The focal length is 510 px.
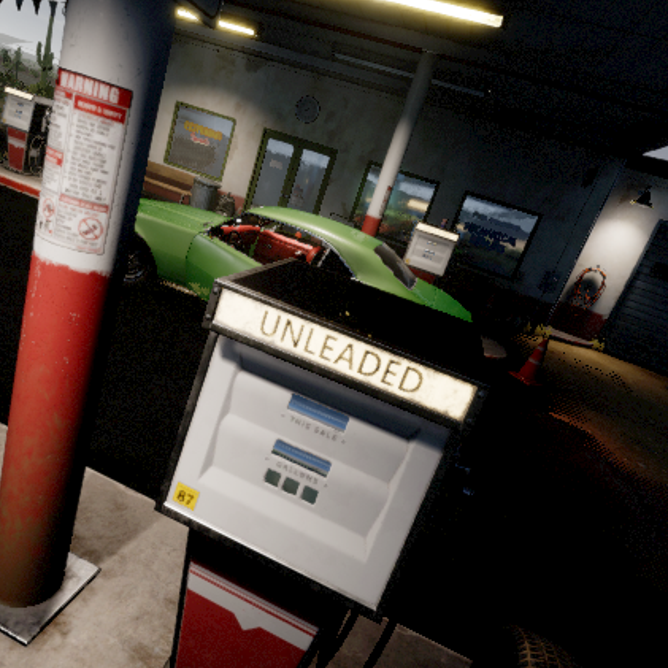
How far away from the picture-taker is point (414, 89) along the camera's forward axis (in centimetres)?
782

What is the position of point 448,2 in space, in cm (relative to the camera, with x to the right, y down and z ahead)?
(128, -378, 586)

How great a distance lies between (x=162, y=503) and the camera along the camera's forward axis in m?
1.41

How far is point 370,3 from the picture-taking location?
702 centimetres

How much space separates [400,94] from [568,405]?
7.48m

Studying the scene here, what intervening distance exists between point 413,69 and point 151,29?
9.28 metres

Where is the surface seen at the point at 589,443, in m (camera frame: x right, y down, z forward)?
(3.02, 1.30, 6.36)

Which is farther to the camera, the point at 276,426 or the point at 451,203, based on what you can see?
the point at 451,203

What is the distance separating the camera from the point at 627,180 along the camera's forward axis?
11.7 metres

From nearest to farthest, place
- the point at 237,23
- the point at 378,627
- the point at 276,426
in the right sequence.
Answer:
the point at 276,426
the point at 378,627
the point at 237,23

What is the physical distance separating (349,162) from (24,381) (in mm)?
11369

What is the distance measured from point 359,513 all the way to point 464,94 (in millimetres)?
11221

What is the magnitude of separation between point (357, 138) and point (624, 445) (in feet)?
27.8

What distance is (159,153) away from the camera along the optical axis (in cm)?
1300

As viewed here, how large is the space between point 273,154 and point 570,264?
732 cm

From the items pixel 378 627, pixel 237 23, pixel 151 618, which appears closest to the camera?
pixel 151 618

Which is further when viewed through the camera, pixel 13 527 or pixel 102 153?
pixel 13 527

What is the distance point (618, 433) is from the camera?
7072 millimetres

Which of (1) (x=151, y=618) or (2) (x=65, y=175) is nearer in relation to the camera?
(2) (x=65, y=175)

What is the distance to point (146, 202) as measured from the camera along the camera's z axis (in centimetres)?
651

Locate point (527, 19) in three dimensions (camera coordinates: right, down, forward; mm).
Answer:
(2215, -3644, 6040)

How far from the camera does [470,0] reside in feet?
18.7

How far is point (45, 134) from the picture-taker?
953 cm
